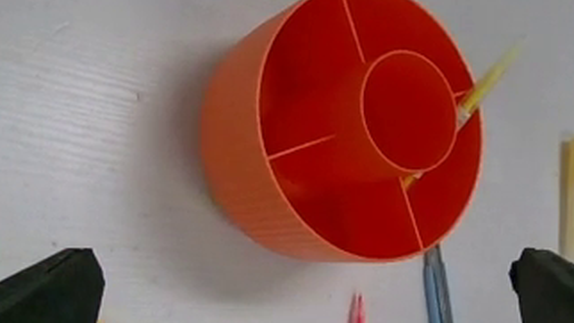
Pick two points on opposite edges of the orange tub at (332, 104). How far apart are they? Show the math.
Actual size: about 16.0 cm
Opposite edges: (202, 122), (480, 122)
Apparent size = 480 - 202 = 278 px
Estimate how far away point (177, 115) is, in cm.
40.4
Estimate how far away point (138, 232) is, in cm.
38.4
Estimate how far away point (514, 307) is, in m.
0.543
